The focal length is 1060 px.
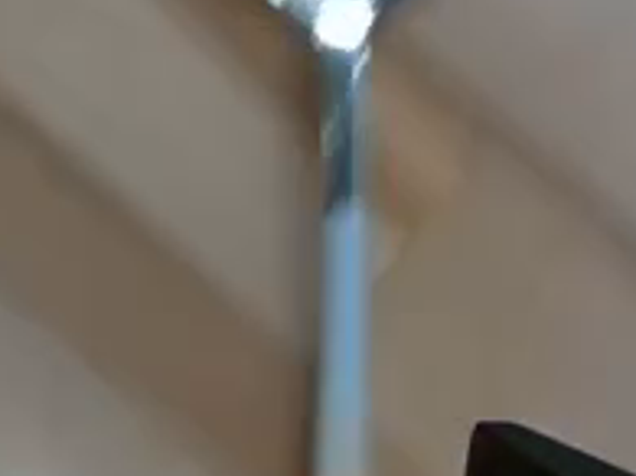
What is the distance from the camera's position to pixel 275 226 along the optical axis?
16.6 centimetres

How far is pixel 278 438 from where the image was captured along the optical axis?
166 mm

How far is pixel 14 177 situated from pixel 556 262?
85mm

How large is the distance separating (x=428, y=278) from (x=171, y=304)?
0.132 ft

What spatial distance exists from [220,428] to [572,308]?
0.191 ft

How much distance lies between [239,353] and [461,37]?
0.195ft

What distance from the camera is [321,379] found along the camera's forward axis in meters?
0.168

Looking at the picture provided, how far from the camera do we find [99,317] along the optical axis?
0.160 metres

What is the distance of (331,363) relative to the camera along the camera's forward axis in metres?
0.167

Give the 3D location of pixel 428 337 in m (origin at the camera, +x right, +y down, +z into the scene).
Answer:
(0.016, 0.016, 0.171)

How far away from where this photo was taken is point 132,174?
161 millimetres

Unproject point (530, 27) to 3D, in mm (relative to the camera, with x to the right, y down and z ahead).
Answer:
(31, -32, 174)

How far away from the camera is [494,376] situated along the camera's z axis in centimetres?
17.4

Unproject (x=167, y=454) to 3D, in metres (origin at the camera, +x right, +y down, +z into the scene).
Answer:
(-0.024, 0.034, 0.163)

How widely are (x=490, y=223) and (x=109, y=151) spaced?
0.060 metres

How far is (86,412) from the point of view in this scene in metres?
0.160

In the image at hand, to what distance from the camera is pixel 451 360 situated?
0.172 meters
